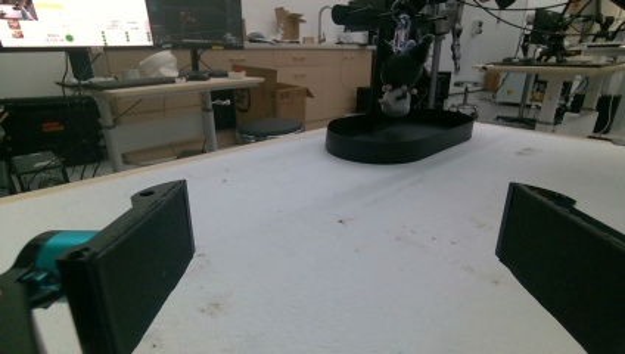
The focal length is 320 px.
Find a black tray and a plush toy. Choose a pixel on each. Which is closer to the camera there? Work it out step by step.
Black tray: pixel (414, 143), depth ≈ 41.1 cm
Plush toy: pixel (403, 64), depth ≈ 51.1 cm
Compare the depths: 41.1 < 51.1
Answer: black tray
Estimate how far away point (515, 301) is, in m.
0.186
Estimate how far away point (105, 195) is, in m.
0.332
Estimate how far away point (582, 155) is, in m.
0.447
